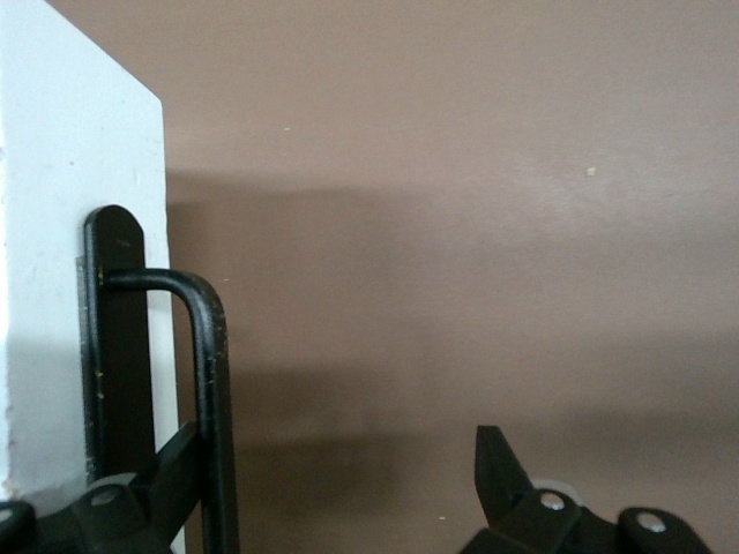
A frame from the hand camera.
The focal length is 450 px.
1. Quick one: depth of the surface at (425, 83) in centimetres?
29.7 cm
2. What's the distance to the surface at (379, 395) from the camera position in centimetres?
29.0 cm
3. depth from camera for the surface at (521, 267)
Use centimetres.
28.8 cm
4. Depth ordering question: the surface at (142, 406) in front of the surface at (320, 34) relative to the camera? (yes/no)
yes
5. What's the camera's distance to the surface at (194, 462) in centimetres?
13.7 cm
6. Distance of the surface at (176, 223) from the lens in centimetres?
30.3 cm
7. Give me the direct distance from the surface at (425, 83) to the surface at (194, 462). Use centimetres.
26.2 cm
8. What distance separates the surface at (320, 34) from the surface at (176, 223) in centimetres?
16.2 cm
